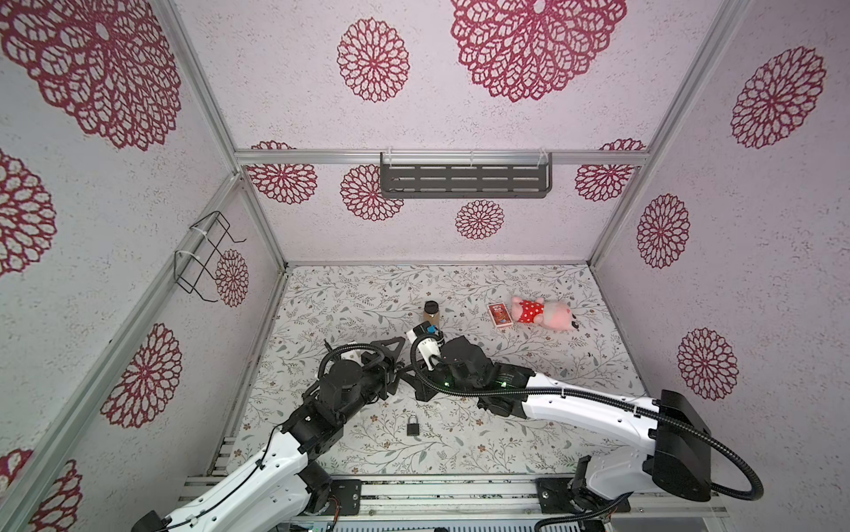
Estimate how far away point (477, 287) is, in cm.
117.0
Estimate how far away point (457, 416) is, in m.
0.88
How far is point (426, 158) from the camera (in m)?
0.94
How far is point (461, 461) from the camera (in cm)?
80.8
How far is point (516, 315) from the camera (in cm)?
102.6
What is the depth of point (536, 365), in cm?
97.3
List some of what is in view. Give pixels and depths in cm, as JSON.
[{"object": "red playing card box", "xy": [499, 312], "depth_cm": 107.0}, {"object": "pink plush toy", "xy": [557, 315], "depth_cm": 100.8}, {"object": "black padlock", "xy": [411, 429], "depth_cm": 85.0}]
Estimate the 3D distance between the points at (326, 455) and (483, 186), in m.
0.83
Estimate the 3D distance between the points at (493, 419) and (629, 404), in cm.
45.9
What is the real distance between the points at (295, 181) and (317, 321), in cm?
44.3
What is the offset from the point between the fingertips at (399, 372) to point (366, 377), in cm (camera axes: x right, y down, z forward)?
-5.9, -0.9, -7.8
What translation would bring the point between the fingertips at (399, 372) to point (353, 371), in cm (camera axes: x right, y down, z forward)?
-6.8, -3.9, -15.6
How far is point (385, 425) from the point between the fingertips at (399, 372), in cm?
21.8
